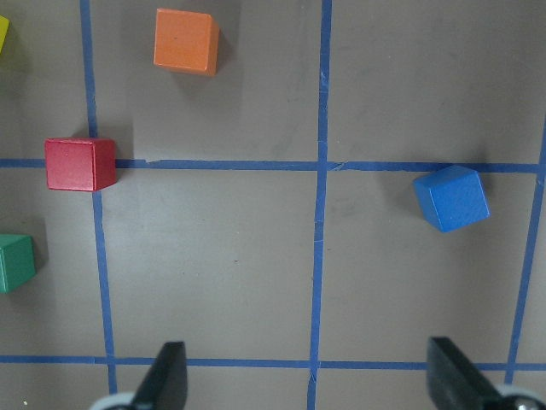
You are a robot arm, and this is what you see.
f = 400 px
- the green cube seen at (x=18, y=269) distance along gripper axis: 26.1 centimeters
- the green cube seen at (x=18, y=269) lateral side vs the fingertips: left
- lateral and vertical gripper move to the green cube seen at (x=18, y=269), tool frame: left 28.8 centimeters; down 4.1 centimeters
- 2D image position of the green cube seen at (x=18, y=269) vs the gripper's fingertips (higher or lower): higher
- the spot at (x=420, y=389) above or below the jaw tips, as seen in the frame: below
